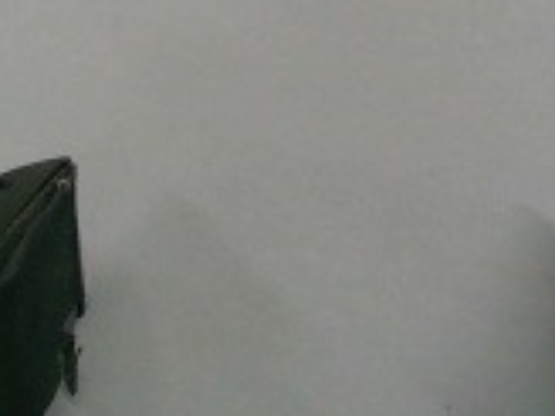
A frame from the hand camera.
camera range to pixel (397, 208): 4 in
camera range to pixel (218, 38): 5 in
camera range to pixel (319, 272): 4 in
